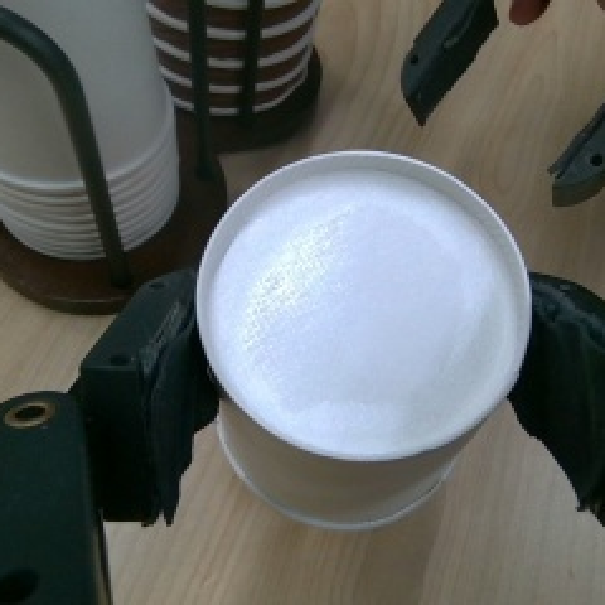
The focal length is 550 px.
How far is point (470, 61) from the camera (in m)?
0.180
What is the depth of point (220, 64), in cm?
23.6
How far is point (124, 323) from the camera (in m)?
0.082
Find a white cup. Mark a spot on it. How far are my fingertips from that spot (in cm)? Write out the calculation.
Where the fingertips would meet: pixel (351, 312), depth ≈ 11.2 cm
White cup: pixel (364, 296), depth ≈ 9.1 cm
Ahead = object depth − fingertip depth = 9.1 − 11.2 = -2.1 cm
Right of the fingertips ≈ 0.0 cm
Down from the fingertips ≈ -0.3 cm
Total distance = √(ahead² + right² + down²) = √((-2.1)² + 0.0² + (-0.3)²) = 2.1 cm
